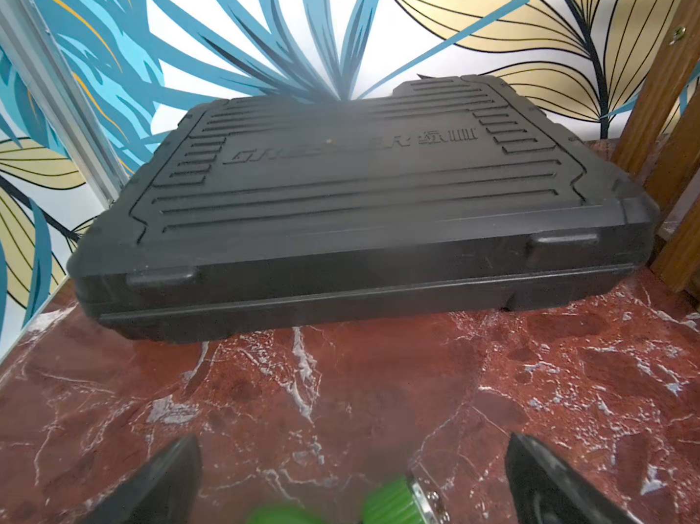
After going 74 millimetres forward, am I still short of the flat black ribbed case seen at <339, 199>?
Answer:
Yes.
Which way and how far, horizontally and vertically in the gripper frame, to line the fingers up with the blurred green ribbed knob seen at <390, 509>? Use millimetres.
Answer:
To center the blurred green ribbed knob seen at <390, 509> on the tool axis, the gripper moves 15 millimetres to the right and 52 millimetres down.
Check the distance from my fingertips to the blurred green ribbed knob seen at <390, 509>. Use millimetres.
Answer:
The gap from the gripper tips to the blurred green ribbed knob seen at <390, 509> is around 56 millimetres.
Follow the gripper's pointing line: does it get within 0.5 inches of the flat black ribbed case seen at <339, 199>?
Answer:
No.
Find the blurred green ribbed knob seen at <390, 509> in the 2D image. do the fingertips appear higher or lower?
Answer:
The fingertips are higher in the 2D image.
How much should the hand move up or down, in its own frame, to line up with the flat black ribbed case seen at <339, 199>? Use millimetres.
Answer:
The up/down move of the end effector in its own frame that lines it up with the flat black ribbed case seen at <339, 199> is 25 millimetres up.
